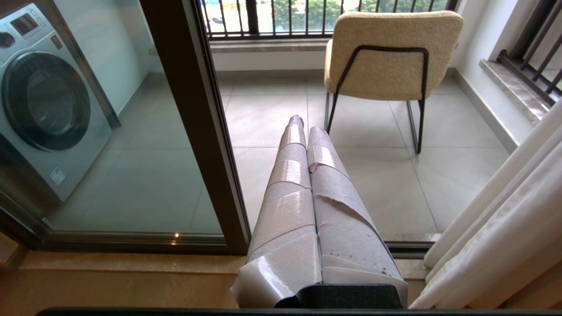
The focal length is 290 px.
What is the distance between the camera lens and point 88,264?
1.162 metres

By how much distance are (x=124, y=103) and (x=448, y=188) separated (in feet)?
4.574

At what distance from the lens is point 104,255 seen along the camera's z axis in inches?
46.62

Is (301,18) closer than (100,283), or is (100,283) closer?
(100,283)

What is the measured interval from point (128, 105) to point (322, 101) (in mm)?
1436

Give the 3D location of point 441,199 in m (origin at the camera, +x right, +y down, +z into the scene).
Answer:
(0.759, 0.172, 1.325)

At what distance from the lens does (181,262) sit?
1.170 m

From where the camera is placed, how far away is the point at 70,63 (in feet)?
1.944

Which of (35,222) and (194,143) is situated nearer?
(194,143)

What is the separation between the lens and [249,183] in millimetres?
1504

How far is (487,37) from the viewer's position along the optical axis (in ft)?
5.224

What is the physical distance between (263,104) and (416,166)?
1.029 m

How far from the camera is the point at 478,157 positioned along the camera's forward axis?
1479 millimetres

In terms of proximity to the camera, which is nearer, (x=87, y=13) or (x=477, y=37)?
(x=87, y=13)

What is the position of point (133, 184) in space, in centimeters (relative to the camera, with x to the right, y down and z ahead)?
(-45.8, 6.8, 89.4)

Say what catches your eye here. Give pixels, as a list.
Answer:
- curtains (504, 210)

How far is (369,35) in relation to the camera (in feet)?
3.523

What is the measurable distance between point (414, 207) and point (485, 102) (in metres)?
0.864
